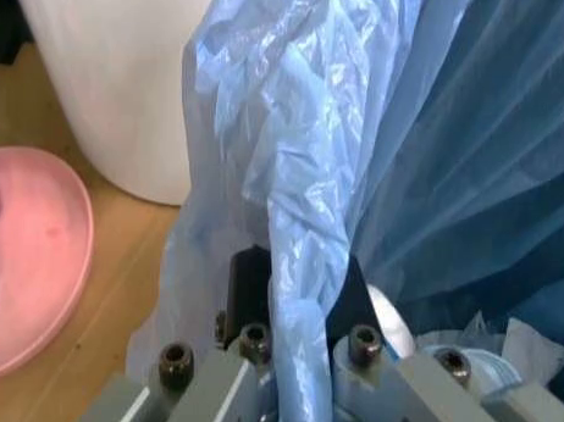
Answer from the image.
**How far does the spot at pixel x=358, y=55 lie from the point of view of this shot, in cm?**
Around 12.1 cm.

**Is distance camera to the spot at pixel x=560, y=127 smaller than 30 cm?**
yep

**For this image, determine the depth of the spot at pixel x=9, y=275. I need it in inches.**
15.9 in, roughly.

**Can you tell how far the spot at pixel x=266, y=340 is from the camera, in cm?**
Depth: 9.8 cm.

